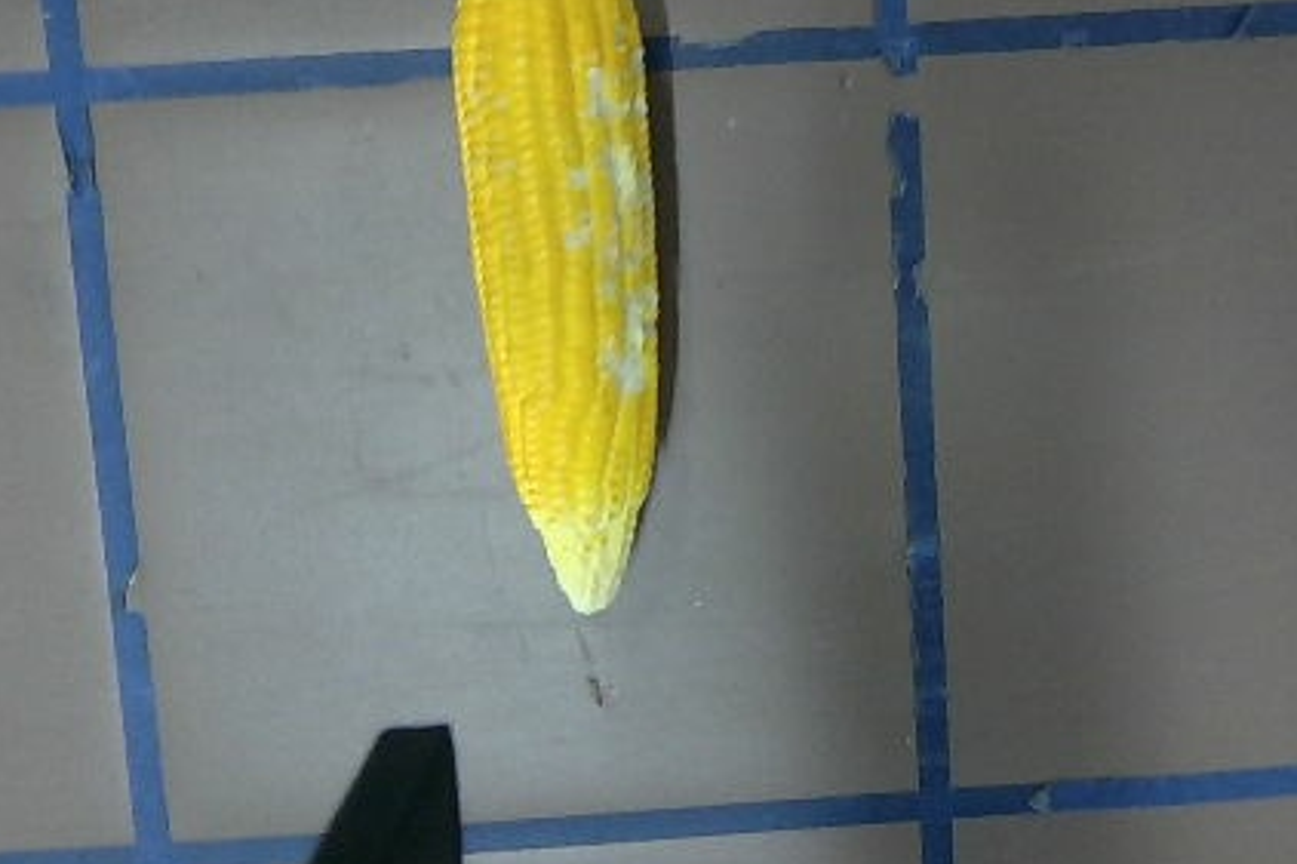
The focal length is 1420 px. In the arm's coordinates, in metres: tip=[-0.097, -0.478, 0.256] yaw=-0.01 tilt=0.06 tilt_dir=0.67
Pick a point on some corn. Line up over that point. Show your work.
Corn: at (548, 38)
Going straight down, the gripper lands at: (778, 368)
Offset right in the picture ≈ -0.060 m
Offset up in the picture ≈ 0.096 m
Picture right, in the arm's axes = (cos(yaw), sin(yaw)) = (cos(-0.01), sin(-0.01)) = (1.000, -0.010)
Picture up, in the arm's axes = (-sin(yaw), cos(yaw)) = (0.010, 1.000)
Move = offset right · picture right + offset up · picture up = -0.060 · (1.000, -0.010) + 0.096 · (0.010, 1.000) = (-0.059, 0.097) m
Goal = tip + move = (-0.097, -0.478) + (-0.059, 0.097) = (-0.156, -0.381) m
Distance to move = √((-0.059)² + 0.097²) = 0.114 m
Lined up already (within 0.02 m)? 0.114 ≥ 0.02, so no
